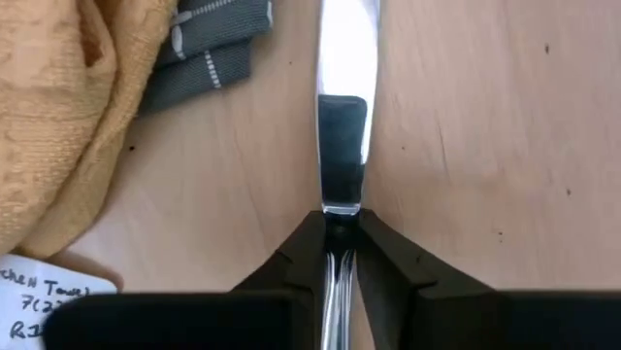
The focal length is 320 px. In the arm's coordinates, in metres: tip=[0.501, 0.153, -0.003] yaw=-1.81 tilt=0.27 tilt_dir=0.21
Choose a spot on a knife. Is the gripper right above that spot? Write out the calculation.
Knife: pixel (341, 146)
Where the gripper would land: (341, 228)
Offset right in the image ≈ 0.000 m
Offset up in the image ≈ 0.029 m
Image right, in the arm's axes = (cos(yaw), sin(yaw)) = (cos(-1.81), sin(-1.81)) = (-0.237, -0.972)
Image up, in the arm's axes = (-sin(yaw), cos(yaw)) = (0.972, -0.237)
Move = offset right * image right + offset up * image up = 0.000 * (-0.237, -0.972) + 0.029 * (0.972, -0.237) = (0.028, -0.007) m
Goal = tip + move = (0.501, 0.153) + (0.028, -0.007) = (0.529, 0.146) m
Length of the move = sqrt(0.028^2 + (-0.007)^2) = 0.029 m
Lined up (within 0.02 m)? 0.029 >= 0.02, so no
